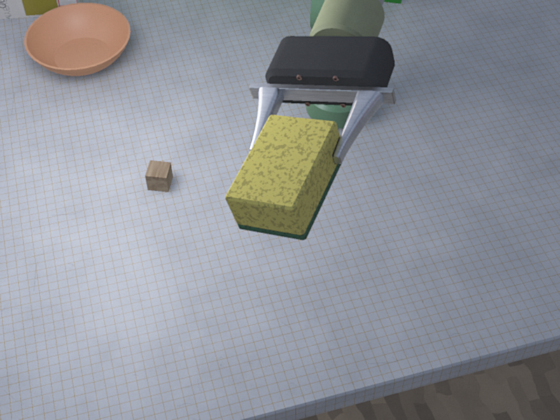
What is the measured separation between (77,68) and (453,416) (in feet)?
3.00

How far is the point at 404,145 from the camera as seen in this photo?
106.2 centimetres

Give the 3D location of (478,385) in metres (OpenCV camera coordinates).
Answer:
(0.365, 0.323, 1.595)

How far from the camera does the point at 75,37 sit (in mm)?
1190

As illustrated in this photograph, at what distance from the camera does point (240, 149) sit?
1060mm

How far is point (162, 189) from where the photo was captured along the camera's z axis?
1.01 m

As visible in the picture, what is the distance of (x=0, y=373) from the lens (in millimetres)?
864

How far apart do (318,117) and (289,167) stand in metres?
0.40

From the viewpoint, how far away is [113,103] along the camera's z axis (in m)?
1.11

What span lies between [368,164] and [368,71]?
315 millimetres

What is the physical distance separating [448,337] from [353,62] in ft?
1.03

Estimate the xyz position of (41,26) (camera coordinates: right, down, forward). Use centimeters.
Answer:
(-32.1, -24.7, 116.8)

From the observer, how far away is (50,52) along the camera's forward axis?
1.17 metres

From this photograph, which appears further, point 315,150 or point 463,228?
point 463,228

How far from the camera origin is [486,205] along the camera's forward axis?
1000 millimetres

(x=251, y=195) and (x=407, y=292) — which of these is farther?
(x=407, y=292)

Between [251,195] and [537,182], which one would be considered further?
[537,182]

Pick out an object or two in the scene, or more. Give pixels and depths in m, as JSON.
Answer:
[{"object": "sponge", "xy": [285, 177], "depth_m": 0.680}]
